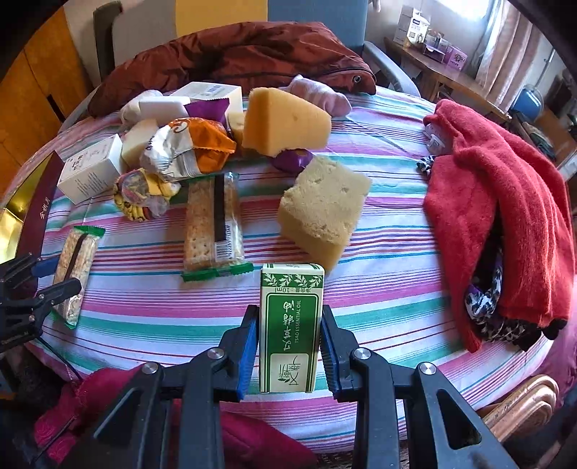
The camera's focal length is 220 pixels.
### I want to know how far the point at (308, 259) is from the camera.
186 millimeters.

### distance from camera to the point at (320, 94)?
237 millimeters.

### Tell me: the point at (174, 375) or the point at (242, 177), which is nearer the camera?
The point at (174, 375).

### Along the optical axis, what's the offset from the point at (225, 233) to the point at (344, 160)?
66 millimeters.

### Please report the distance between the lens and the point at (142, 295).
167 millimeters.

